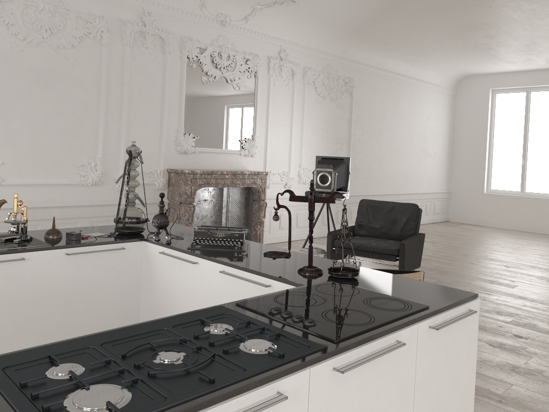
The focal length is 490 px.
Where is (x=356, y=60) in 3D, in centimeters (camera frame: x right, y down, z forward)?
(163, -290, 958)

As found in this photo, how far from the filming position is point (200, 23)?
6905 mm

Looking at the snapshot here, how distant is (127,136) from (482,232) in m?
8.39

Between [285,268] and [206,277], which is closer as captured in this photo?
[285,268]

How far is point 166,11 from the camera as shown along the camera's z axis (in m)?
6.49

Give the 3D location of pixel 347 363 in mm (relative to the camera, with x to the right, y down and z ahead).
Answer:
(231, 499, 1614)

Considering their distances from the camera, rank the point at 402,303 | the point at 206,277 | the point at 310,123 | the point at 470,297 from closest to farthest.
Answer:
the point at 402,303 < the point at 470,297 < the point at 206,277 < the point at 310,123

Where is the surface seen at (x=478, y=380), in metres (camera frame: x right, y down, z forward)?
(1.41, 1.20, 3.52)

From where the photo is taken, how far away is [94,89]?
5.95m

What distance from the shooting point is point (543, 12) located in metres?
7.10

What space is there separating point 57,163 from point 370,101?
652cm

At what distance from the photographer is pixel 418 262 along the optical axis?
20.2ft

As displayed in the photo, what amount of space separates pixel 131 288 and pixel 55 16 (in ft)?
12.6

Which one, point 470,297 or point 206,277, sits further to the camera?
point 206,277

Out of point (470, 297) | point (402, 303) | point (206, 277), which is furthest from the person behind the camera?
point (206, 277)

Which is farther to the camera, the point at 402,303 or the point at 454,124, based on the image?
the point at 454,124

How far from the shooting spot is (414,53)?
10.2 metres

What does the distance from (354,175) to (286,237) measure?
7.28 feet

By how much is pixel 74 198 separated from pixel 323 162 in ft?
10.9

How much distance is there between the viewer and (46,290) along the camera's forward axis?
2.94m

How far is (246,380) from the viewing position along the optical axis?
1.34 metres

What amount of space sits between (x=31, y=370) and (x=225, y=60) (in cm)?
652

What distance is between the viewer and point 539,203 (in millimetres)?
11508
